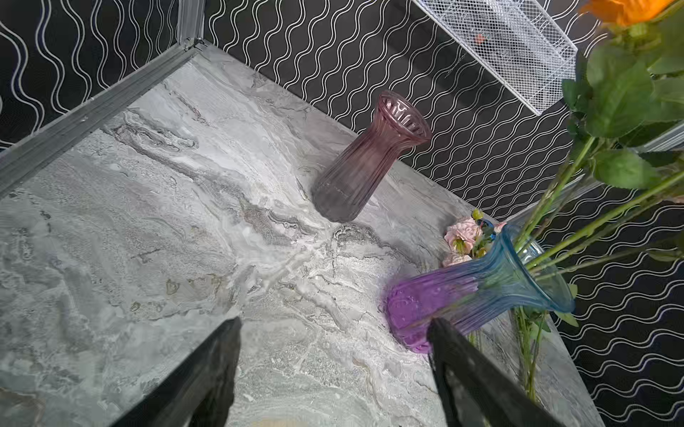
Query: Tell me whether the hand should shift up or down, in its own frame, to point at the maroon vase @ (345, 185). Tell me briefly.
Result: It's down.
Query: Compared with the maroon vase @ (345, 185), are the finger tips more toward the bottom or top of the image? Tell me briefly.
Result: The finger tips are closer to the bottom edge than the maroon vase @ (345, 185).
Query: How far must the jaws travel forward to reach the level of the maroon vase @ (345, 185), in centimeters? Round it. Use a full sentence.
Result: Measured along the approach axis, the fingertips are short of the maroon vase @ (345, 185) by 31 centimeters.
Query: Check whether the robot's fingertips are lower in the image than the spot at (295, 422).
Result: No.
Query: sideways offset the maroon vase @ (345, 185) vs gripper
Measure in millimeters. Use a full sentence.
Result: Measured left/right from the fingertips, the maroon vase @ (345, 185) sits 14 millimeters to the right.
